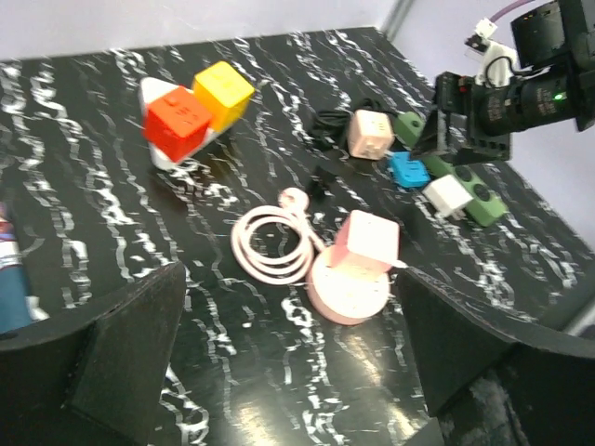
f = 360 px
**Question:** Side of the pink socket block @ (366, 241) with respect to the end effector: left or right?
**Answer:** Right

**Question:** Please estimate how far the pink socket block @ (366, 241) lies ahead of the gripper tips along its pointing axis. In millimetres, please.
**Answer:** Roughly 175 millimeters

